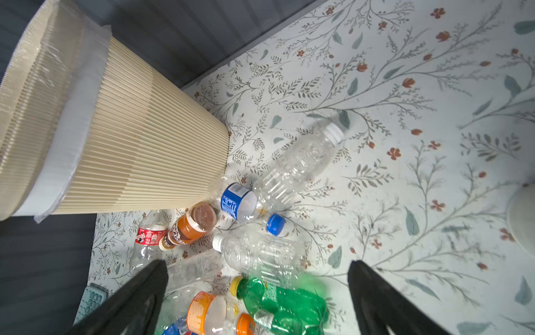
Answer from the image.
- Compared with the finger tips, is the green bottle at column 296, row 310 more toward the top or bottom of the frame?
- bottom
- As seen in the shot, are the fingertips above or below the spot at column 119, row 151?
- below
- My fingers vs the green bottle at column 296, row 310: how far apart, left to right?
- 5.5 centimetres to the right
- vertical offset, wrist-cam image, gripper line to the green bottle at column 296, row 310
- 19.7 centimetres down
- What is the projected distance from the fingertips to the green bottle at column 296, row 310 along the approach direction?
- 8.3 centimetres
